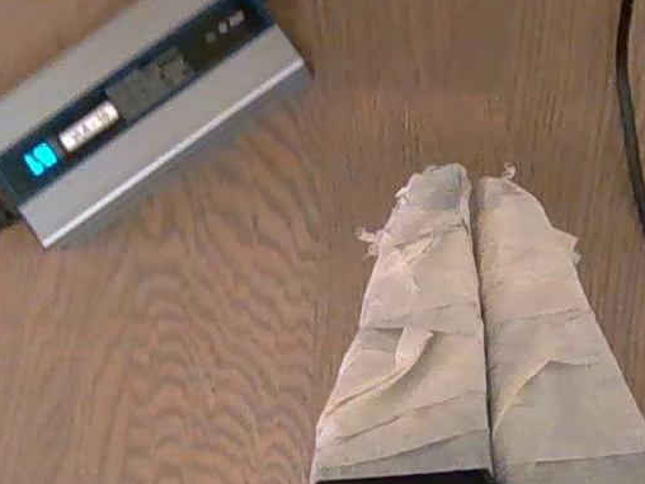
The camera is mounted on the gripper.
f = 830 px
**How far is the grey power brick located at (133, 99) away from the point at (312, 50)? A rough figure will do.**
Approx. 13 centimetres

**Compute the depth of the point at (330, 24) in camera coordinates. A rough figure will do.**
Approx. 60 centimetres

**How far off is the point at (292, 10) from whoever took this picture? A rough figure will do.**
Approx. 61 centimetres

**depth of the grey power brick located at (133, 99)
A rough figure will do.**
Approx. 57 centimetres

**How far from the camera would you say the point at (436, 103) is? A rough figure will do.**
Approx. 60 centimetres

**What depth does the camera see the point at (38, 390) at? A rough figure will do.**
Approx. 63 centimetres

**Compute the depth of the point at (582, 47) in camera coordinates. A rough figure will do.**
Approx. 59 centimetres

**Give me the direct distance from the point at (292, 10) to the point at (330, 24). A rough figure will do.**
Approx. 3 centimetres

